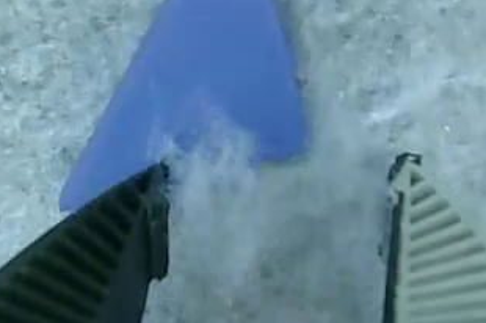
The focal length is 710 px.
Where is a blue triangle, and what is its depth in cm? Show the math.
Pixel: (209, 65)
Endpoints: (141, 42), (309, 130)
Size in the image = √((309 - 141)² + (130 - 42)²) = 190 px
Physical size ≈ 3.3 cm
Distance = focal length · physical size / size in the image = 710 · 3.3 / 190 = 12.3 cm
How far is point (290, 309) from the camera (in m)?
0.15
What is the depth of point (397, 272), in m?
0.10
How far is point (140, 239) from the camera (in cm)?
11.5
